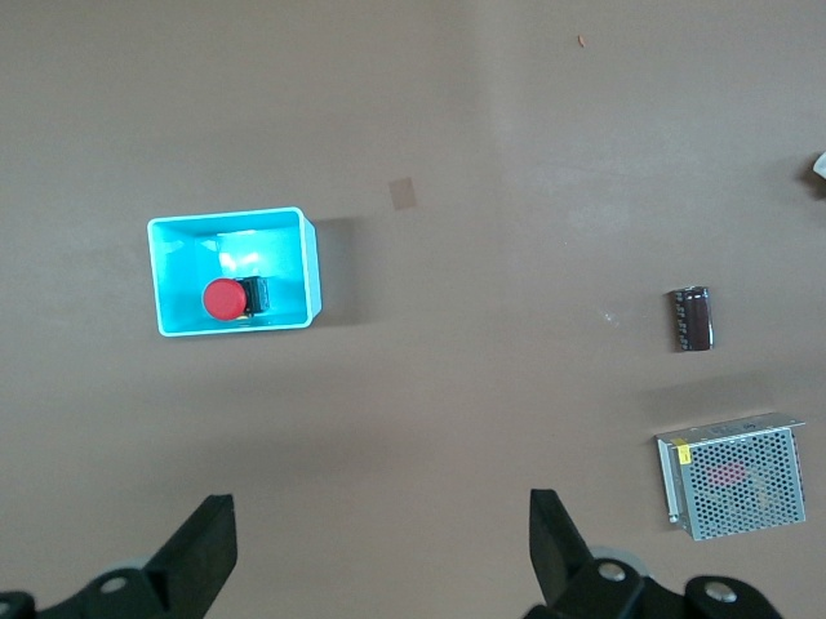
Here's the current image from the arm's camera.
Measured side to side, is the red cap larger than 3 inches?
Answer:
nope
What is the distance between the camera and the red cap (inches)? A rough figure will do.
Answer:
roughly 17 inches
